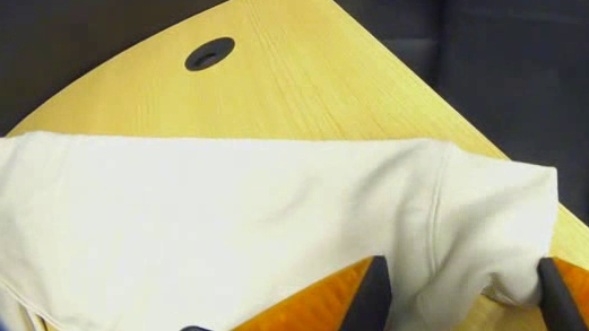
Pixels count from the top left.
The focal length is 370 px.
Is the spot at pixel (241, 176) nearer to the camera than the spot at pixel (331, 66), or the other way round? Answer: spot at pixel (241, 176)
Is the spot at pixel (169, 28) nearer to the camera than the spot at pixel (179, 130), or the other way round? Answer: spot at pixel (179, 130)
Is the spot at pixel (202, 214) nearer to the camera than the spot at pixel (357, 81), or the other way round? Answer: spot at pixel (202, 214)
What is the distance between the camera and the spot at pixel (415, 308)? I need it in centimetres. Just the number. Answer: 14.3
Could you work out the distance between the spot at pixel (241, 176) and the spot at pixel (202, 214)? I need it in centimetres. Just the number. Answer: 3.7
